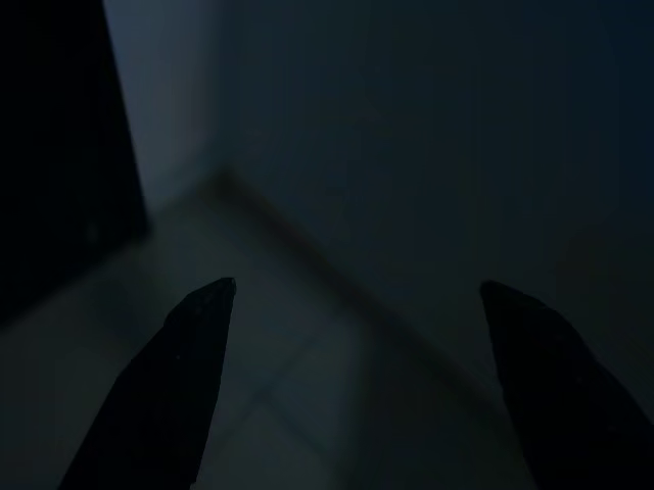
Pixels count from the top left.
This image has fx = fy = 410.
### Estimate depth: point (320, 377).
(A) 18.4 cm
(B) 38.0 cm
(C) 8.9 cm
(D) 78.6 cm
D

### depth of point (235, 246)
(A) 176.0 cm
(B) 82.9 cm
B

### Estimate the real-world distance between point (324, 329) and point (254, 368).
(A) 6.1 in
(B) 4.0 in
A

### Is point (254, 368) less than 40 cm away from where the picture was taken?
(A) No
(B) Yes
A

